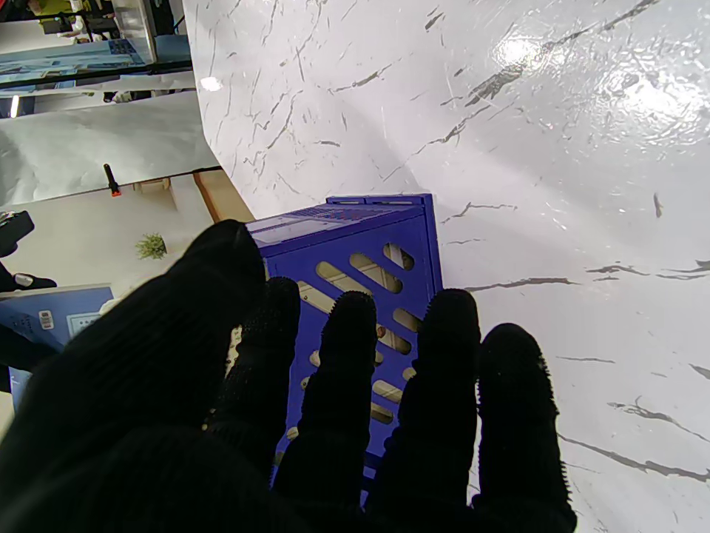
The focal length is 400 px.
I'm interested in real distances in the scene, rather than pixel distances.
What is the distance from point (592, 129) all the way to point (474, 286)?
0.375 ft

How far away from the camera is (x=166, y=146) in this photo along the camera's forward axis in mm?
2438

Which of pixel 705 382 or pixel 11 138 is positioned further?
pixel 11 138

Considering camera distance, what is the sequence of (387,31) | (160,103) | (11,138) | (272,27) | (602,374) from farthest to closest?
1. (160,103)
2. (11,138)
3. (272,27)
4. (387,31)
5. (602,374)

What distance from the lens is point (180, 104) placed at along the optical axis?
9.479 feet

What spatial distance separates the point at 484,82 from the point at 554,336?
138 millimetres

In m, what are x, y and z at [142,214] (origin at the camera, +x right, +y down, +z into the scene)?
(-0.566, -0.139, 1.035)

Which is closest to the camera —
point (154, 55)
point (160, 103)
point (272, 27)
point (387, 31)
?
point (387, 31)

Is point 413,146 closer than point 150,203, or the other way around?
point 413,146

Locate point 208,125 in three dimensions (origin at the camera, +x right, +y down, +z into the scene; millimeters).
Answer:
(-328, -313, 885)

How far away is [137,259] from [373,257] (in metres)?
0.819

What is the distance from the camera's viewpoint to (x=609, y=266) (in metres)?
0.187

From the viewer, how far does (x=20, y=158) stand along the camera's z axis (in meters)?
2.233

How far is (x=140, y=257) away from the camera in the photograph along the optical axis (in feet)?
2.977

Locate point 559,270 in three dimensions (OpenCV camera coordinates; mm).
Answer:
(101, 2, 209)

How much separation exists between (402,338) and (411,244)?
0.068m

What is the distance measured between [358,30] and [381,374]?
24.8cm

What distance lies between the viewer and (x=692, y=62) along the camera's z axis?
0.473 feet

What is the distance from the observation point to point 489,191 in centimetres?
23.5

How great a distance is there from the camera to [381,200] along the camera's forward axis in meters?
0.324

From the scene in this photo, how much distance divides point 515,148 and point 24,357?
373 millimetres

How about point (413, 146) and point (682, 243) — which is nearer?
point (682, 243)

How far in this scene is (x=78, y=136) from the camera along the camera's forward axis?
8.008 ft
